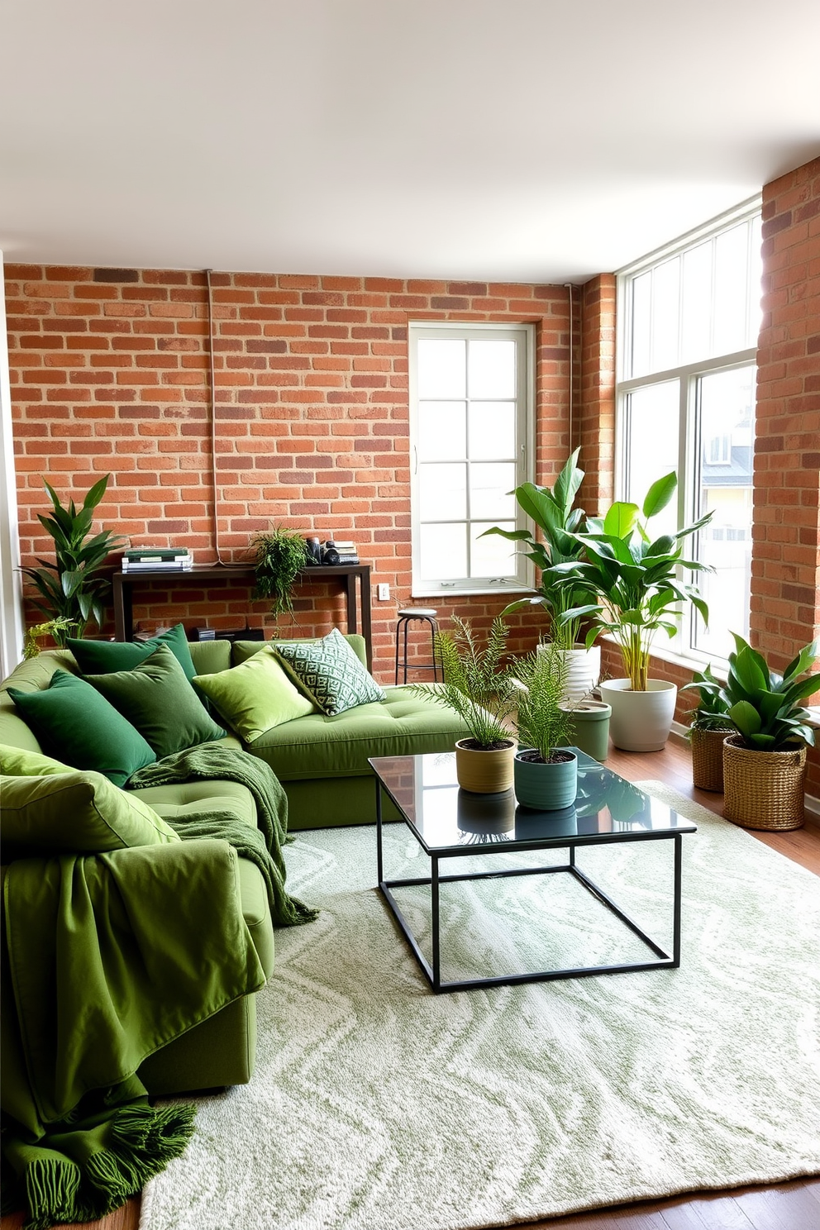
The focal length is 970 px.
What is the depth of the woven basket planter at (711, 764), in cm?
424.6
